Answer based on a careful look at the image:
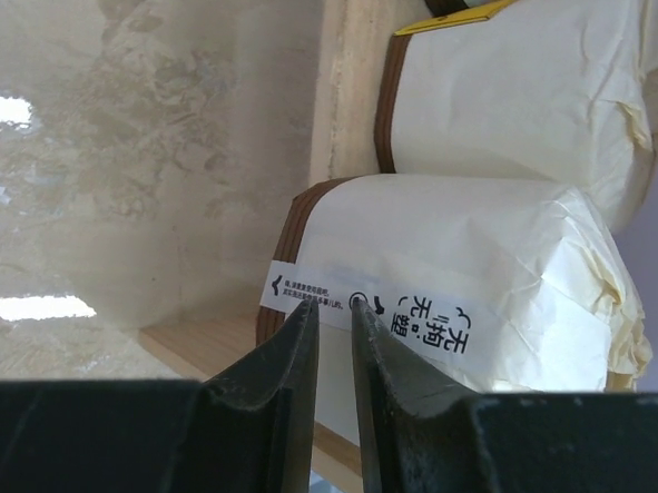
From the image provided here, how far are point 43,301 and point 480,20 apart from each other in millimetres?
337

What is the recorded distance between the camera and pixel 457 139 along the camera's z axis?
0.193 meters

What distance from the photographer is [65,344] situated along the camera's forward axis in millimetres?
337

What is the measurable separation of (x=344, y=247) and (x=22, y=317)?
0.280 m

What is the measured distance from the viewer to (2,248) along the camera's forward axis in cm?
30.2

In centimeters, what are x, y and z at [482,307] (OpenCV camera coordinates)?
(4.1, 1.6, 11.6)

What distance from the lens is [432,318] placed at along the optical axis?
0.410 feet

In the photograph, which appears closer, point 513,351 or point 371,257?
point 513,351

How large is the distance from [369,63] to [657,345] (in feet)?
1.139

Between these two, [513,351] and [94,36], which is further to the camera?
[94,36]

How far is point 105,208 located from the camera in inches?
13.56

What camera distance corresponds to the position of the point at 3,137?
0.967 ft

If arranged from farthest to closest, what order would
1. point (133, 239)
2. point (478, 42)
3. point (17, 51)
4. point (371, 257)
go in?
point (133, 239) > point (17, 51) > point (478, 42) > point (371, 257)

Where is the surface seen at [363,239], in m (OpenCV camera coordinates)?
(0.012, -0.002, 0.153)

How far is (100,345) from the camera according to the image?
356 millimetres

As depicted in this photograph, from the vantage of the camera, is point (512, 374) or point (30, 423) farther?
point (512, 374)

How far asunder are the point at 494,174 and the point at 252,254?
305mm

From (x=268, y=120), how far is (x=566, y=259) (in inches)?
14.76

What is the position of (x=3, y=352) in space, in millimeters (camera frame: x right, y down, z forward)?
(-230, 75, 310)

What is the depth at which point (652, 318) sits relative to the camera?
369 mm

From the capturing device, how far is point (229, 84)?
406 millimetres

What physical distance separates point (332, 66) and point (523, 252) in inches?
5.53

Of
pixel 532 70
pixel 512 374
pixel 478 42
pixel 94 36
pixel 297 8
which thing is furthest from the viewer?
pixel 297 8
